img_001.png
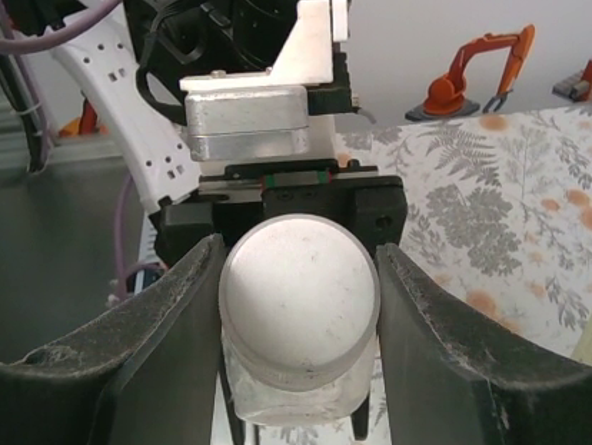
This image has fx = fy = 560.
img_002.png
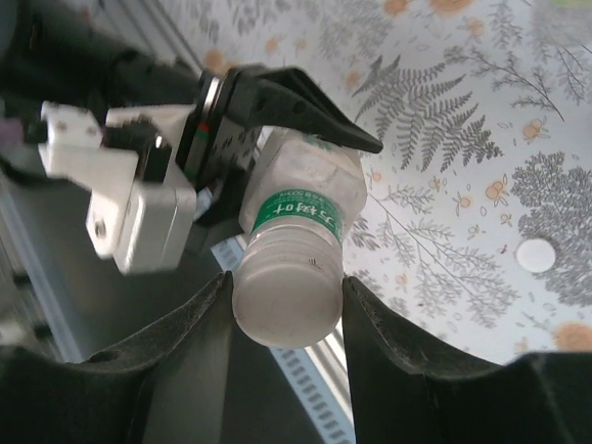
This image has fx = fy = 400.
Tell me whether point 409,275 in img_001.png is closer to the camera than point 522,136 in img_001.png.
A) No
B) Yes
B)
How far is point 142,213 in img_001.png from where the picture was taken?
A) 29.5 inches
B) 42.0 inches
A)
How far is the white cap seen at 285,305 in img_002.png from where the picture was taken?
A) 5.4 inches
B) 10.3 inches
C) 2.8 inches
A)
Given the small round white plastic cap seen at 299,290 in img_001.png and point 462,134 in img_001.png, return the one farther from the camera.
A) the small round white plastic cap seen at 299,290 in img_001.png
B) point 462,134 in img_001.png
B)
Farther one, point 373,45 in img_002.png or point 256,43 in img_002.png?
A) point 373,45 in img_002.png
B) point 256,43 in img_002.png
B)
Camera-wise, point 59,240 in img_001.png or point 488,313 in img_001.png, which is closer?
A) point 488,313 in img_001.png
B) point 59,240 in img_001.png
A)
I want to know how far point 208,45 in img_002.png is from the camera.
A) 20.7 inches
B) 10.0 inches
A)
